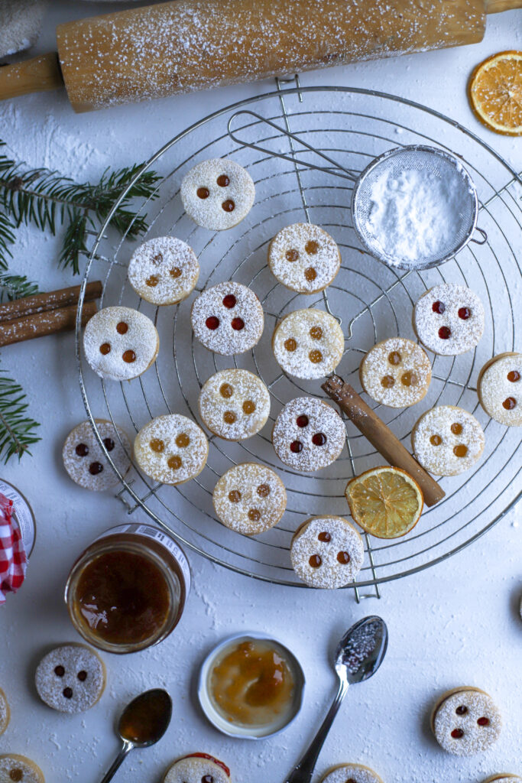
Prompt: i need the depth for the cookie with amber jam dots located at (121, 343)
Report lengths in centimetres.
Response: around 54.3 cm

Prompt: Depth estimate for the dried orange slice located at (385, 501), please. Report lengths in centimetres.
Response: around 54.0 cm

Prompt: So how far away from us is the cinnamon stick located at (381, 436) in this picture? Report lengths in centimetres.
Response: around 54.7 cm

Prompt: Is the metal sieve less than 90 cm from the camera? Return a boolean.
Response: true

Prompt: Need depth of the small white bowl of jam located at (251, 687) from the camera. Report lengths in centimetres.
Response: around 57.9 cm

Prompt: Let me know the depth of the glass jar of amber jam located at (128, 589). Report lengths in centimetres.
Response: around 52.6 cm

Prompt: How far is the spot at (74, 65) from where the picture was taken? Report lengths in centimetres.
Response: around 53.8 cm

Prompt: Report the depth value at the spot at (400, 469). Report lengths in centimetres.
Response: around 54.0 cm

